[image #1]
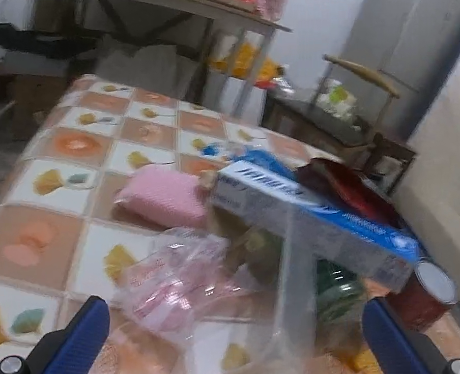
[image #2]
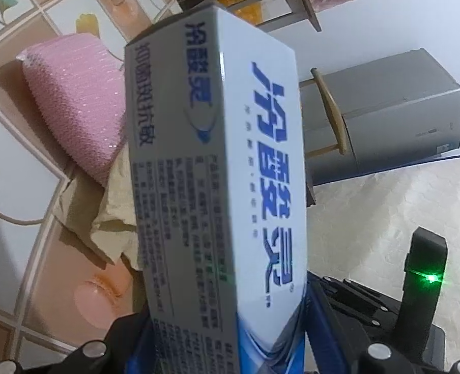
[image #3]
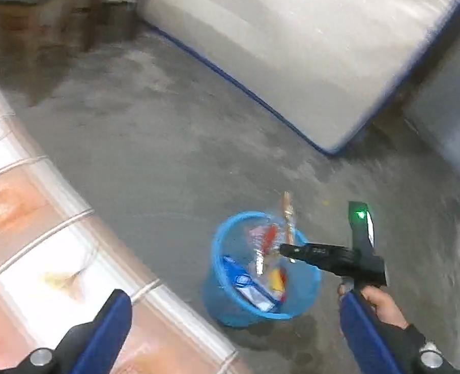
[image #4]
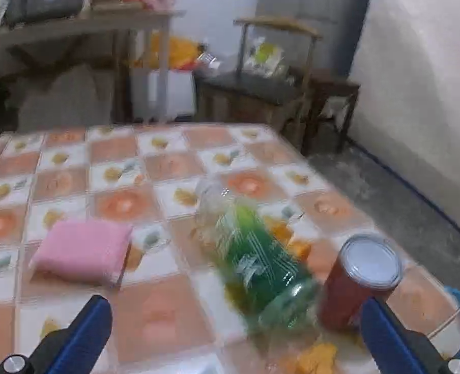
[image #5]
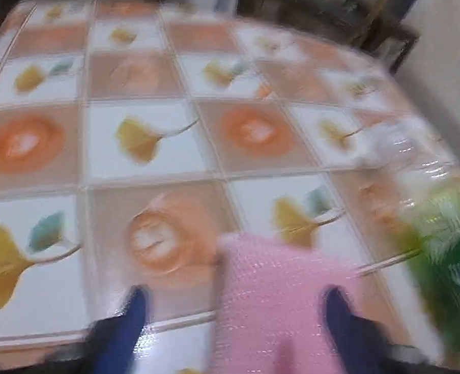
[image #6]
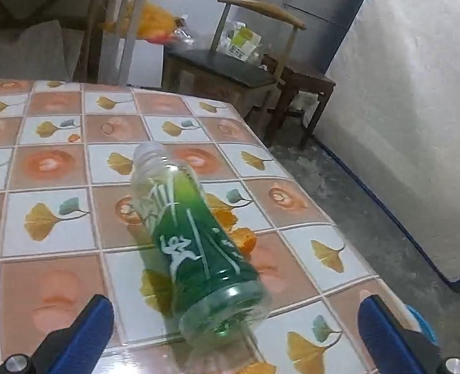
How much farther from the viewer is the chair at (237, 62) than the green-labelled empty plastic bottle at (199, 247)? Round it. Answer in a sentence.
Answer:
Depth difference is 44 inches.
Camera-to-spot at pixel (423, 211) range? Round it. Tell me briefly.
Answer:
About 50 inches.
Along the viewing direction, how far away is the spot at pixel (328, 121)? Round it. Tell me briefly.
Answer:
Roughly 72 inches.
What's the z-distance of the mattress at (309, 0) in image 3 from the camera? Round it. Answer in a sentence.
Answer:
It's about 41 inches away.
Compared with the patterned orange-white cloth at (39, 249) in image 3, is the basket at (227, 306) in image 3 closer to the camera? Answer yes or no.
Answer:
No.
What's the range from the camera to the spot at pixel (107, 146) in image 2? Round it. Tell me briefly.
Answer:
Roughly 7 inches.
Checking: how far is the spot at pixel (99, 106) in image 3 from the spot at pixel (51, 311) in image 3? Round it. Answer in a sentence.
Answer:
They're about 38 inches apart.
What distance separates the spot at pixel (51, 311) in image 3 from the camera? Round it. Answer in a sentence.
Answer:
Its depth is about 8 inches.
